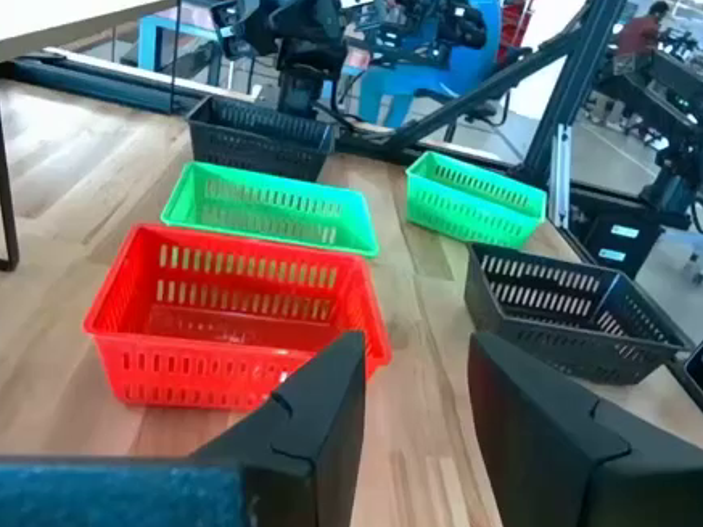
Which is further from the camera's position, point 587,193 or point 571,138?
point 587,193

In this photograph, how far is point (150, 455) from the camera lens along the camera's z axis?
0.877ft

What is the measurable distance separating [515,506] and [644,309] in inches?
16.68

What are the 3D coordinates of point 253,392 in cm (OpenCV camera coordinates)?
(-5.3, 7.1, 28.7)

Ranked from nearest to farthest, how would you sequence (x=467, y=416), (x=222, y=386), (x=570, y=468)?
1. (x=570, y=468)
2. (x=222, y=386)
3. (x=467, y=416)

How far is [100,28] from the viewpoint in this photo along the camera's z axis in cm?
42.6

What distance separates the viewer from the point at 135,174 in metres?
0.537

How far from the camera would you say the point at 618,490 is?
0.173 ft

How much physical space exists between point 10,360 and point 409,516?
23.7 cm

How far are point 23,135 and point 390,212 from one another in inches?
15.56

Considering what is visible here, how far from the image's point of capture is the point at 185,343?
0.262 meters

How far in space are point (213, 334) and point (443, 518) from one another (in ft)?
0.608

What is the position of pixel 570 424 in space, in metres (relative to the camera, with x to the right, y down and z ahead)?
(0.028, 0.021, 0.065)

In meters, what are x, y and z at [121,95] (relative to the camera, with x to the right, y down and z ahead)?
(-0.308, -0.226, 0.715)

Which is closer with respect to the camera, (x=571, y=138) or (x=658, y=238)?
(x=571, y=138)

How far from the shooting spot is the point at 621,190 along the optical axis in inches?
34.84

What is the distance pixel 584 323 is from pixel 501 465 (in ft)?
1.449

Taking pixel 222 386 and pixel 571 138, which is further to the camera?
pixel 571 138

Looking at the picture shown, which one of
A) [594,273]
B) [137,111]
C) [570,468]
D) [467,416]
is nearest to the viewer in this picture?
[570,468]

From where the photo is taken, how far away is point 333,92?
726mm

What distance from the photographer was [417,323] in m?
0.424

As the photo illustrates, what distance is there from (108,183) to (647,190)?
0.820 meters

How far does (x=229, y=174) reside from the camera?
47.9 cm
